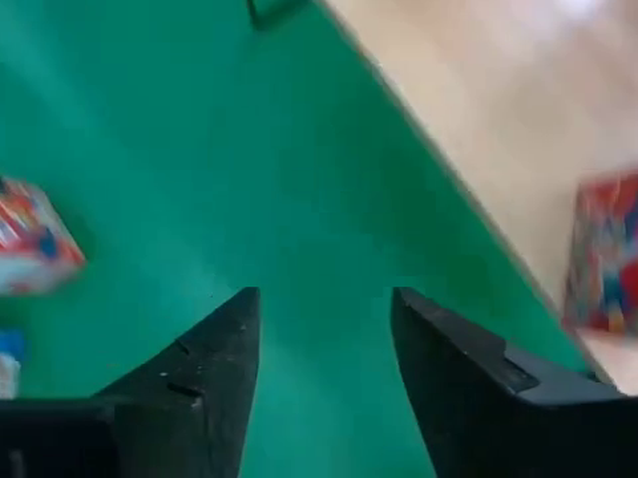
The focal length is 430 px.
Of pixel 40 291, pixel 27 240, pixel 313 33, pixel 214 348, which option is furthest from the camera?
pixel 313 33

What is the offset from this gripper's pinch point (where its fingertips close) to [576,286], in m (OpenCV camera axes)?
(0.119, 0.004, 0.106)

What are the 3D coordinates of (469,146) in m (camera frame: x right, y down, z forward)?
(0.076, -0.047, 0.225)

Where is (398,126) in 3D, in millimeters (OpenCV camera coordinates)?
(68, -97, 380)

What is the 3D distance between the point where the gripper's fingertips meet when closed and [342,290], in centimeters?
25.4

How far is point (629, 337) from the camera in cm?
18.3

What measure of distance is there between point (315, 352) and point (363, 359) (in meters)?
0.039

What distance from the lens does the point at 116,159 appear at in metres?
0.366

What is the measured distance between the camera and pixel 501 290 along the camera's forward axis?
0.367m

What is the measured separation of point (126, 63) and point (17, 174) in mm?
136

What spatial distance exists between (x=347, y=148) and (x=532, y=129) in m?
0.172

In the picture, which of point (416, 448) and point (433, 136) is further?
point (416, 448)

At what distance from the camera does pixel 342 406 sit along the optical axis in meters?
0.351

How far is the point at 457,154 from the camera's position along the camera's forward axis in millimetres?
225

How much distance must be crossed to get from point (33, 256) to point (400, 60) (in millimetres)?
255

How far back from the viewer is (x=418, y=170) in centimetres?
37.6

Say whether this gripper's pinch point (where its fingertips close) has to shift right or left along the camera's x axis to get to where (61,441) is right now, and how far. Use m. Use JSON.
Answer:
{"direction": "left", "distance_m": 0.026}

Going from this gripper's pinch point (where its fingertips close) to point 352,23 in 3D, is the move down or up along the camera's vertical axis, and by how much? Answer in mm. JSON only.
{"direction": "up", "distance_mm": 133}

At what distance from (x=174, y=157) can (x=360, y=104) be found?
16.7 centimetres

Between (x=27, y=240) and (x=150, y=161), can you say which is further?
(x=150, y=161)

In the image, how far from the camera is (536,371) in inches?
2.59

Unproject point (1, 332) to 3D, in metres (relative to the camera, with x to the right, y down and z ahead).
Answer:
(-0.239, 0.071, 0.314)

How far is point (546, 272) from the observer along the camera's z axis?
22.0 cm

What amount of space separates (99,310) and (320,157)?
0.226 m

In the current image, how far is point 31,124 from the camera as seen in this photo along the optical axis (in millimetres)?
366

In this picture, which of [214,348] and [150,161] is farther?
[150,161]

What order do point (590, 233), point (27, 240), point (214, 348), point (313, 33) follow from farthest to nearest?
1. point (313, 33)
2. point (27, 240)
3. point (590, 233)
4. point (214, 348)
